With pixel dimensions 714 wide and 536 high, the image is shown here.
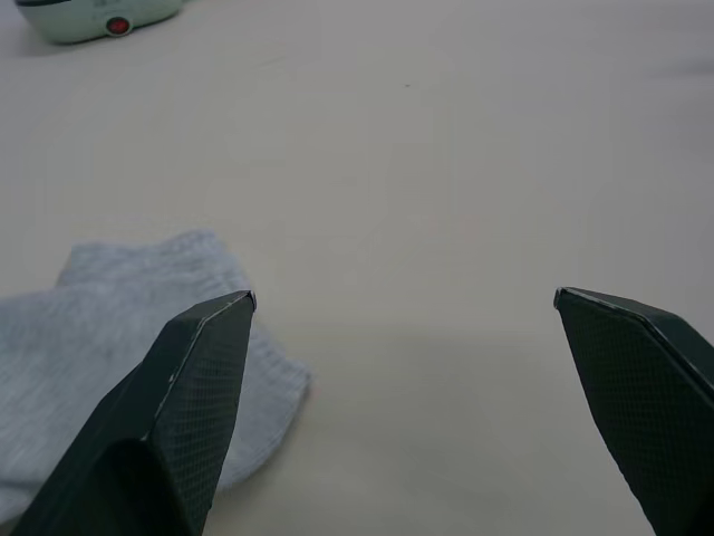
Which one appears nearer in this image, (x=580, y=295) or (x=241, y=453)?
(x=580, y=295)

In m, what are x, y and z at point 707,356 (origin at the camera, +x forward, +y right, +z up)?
(0.064, 0.053, -0.013)

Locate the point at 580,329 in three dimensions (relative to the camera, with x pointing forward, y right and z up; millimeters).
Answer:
(92, 48, -13)

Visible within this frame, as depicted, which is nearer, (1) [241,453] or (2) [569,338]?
(2) [569,338]

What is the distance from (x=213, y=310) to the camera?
0.266 ft

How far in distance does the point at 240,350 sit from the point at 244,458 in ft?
0.19

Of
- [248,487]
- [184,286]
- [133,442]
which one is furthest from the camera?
[184,286]

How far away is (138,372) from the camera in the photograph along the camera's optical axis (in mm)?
64

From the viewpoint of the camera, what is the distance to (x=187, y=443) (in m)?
0.06

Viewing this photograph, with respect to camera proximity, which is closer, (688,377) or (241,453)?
(688,377)

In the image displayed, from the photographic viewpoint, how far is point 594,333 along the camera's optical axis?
0.284ft

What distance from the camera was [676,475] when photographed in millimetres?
64

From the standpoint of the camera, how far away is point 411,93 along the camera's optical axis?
308mm

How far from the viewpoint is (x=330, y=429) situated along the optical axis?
0.14 metres

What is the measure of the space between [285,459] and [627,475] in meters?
0.09

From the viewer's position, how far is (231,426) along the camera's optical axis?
0.08 m

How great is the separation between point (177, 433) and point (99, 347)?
0.385 ft

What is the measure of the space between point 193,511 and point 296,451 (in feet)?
0.23

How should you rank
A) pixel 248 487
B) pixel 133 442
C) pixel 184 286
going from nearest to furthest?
pixel 133 442
pixel 248 487
pixel 184 286

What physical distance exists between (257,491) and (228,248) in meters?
0.11

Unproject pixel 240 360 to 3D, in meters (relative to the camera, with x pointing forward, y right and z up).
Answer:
(0.091, -0.024, -0.019)

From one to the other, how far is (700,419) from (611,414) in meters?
0.02

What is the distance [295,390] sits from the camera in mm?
148
